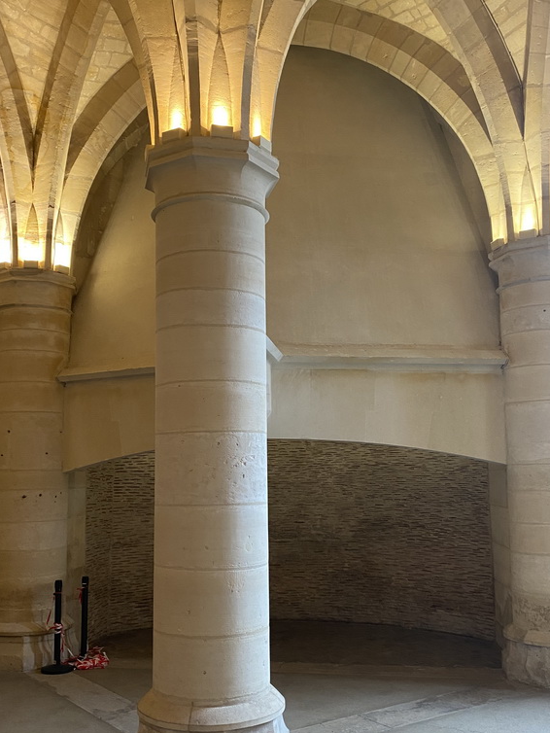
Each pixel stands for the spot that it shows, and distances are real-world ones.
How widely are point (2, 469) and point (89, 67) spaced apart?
4.67m

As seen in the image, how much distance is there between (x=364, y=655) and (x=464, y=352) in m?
3.75

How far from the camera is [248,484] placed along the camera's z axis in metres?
5.21

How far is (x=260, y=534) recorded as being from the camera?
17.3 feet

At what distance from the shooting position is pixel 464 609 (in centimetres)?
996

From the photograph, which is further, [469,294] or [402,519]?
[402,519]

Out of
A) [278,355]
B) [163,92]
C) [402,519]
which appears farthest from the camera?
[402,519]

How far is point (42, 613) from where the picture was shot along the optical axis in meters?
8.31

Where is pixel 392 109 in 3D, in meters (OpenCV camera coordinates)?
(1.38, -3.02, 8.89)

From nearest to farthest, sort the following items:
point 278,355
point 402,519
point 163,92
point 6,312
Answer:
point 163,92 < point 278,355 < point 6,312 < point 402,519

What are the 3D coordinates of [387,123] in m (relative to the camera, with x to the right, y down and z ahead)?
(1.30, -2.82, 8.78)

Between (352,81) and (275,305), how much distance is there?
3139 mm

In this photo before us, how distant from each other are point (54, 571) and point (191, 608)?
4101mm

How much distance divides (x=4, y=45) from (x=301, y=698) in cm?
726

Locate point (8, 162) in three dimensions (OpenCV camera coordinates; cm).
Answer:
(-300, -228, 839)

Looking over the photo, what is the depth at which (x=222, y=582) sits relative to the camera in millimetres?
5043

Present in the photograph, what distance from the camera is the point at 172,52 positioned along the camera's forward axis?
5.59 metres

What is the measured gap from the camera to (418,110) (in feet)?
29.6

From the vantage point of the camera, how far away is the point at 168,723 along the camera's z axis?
4875mm

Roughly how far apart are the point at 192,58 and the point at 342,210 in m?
3.14

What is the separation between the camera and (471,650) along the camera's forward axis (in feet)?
29.1

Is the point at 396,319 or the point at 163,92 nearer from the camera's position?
the point at 163,92

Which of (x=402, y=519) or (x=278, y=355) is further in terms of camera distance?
(x=402, y=519)
